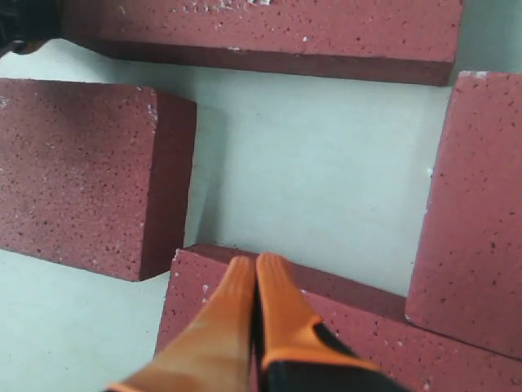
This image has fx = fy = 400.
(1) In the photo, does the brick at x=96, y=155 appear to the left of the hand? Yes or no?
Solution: yes
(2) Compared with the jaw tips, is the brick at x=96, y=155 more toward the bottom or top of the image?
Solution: top
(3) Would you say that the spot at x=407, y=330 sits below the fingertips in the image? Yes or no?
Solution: yes
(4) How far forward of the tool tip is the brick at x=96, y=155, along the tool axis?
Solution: 142 mm
